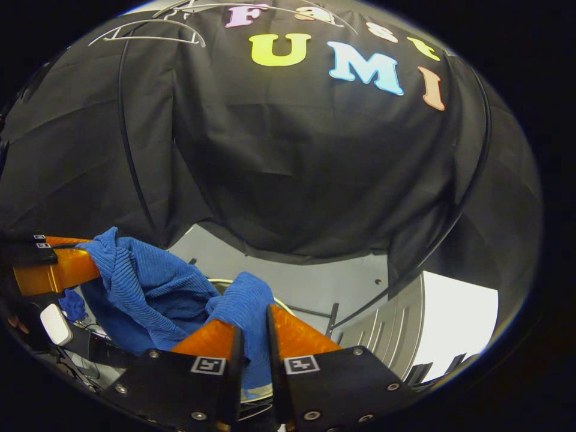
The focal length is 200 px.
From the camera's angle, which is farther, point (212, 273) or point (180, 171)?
point (212, 273)

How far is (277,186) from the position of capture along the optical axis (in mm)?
861

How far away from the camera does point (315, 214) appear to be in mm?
963

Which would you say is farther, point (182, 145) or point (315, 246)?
point (315, 246)

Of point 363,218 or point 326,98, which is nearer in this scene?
point 326,98

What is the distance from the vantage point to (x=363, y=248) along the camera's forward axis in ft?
3.94

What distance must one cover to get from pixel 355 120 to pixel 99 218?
1.22 meters

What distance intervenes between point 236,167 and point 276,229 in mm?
432

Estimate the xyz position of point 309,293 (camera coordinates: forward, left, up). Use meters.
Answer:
(1.059, -0.146, -0.519)

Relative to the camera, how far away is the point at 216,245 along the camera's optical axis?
4.060ft

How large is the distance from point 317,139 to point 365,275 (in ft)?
3.26

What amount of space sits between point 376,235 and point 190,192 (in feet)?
3.75

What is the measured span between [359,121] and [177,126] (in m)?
0.83

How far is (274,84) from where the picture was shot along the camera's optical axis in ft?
1.88

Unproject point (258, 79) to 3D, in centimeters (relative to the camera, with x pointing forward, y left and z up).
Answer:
(56.1, 8.0, 60.0)

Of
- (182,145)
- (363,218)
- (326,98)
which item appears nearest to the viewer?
(326,98)

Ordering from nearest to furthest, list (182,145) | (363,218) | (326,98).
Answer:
1. (326,98)
2. (182,145)
3. (363,218)

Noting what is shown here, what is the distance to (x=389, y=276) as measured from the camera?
1.16m

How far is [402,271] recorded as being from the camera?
1098 mm

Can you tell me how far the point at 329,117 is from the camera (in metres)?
0.65

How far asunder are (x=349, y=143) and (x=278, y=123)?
30.1 centimetres

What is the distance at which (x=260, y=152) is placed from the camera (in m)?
0.76

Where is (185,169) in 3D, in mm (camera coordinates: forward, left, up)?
(880, 531, 285)
